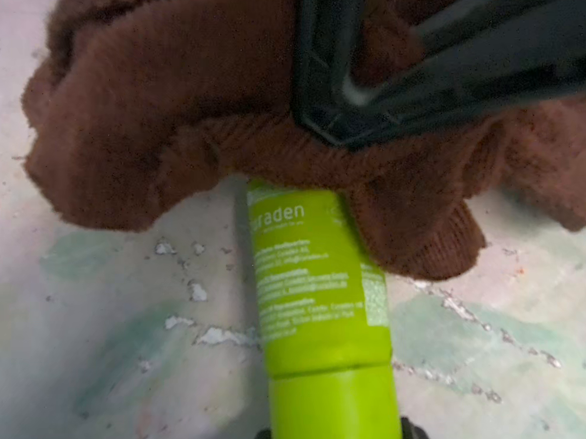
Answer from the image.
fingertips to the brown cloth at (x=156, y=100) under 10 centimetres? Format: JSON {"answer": true}
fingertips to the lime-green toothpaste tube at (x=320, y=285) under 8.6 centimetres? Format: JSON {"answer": true}
